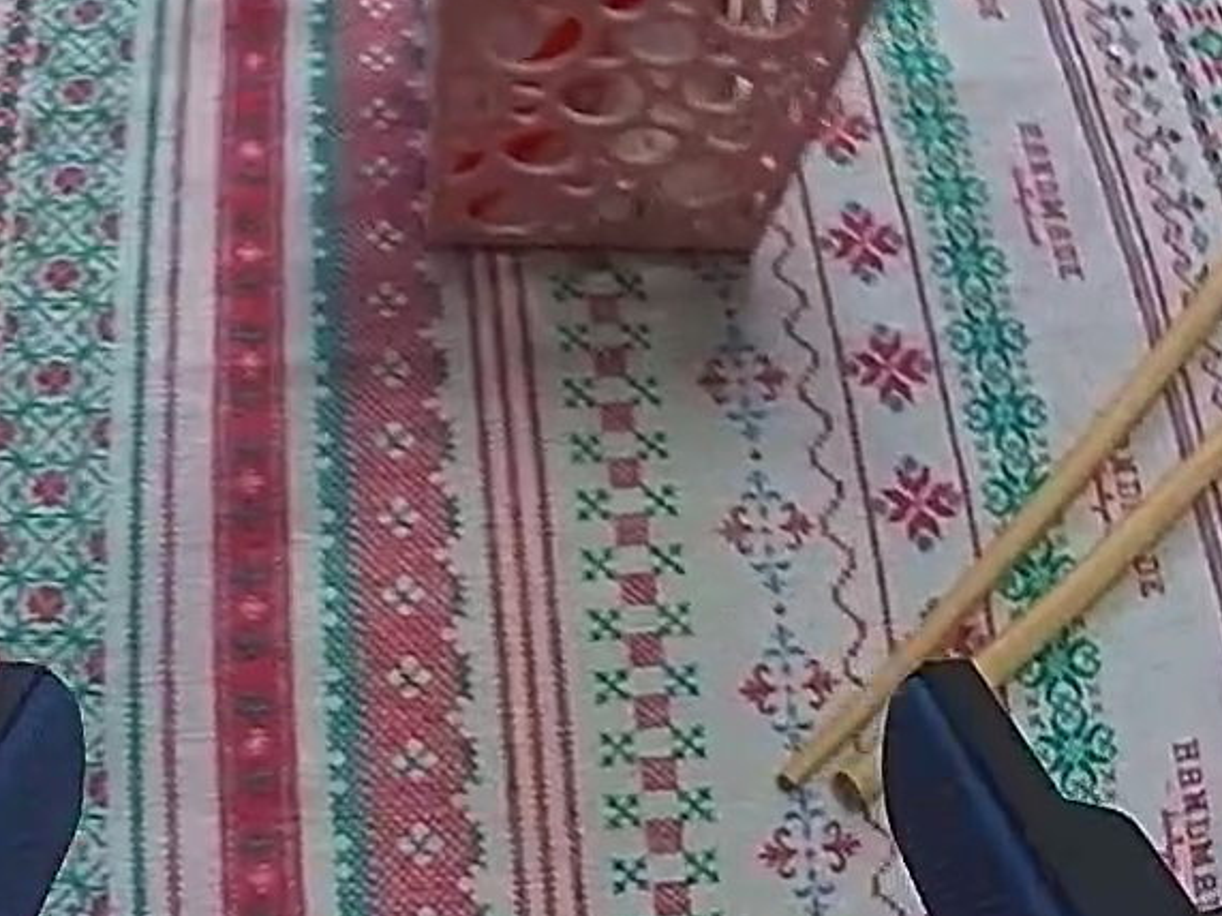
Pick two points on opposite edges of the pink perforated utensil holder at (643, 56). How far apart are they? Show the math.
Real span ≈ 6.9 cm
Edge pixels: (430, 42), (862, 23)
Span in the image = √((862 - 430)² + (42 - 23)²) = 432 px
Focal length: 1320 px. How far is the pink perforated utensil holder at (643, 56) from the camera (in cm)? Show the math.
Depth = focal length × real span / span in the image = 1320 × 6.9 / 432 = 21.1 cm
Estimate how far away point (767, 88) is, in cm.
21.5
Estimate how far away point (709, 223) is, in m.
0.26
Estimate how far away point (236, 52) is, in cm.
28.1
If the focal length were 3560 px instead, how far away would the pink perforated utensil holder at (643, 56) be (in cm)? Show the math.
Depth = focal length × real span / span in the image = 3560 × 6.9 / 432 = 56.9 cm
